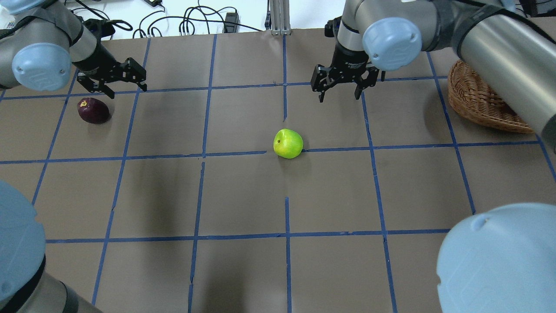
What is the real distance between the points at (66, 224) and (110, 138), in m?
0.273
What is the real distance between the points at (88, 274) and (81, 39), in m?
0.566
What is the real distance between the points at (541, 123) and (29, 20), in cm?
73.8
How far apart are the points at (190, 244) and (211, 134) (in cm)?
32.1
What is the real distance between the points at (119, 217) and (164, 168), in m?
0.177
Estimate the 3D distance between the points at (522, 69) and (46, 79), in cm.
68.5
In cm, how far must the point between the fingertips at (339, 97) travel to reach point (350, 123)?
17.0
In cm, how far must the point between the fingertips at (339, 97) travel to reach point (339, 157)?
18.5
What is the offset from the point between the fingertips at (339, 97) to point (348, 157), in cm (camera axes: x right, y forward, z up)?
4.8, 10.3, -15.1
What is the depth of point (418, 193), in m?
0.811
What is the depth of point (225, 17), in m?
1.199
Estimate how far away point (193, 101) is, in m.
0.981
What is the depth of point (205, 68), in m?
1.035
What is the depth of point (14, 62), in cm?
47.5
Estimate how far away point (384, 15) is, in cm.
44.6
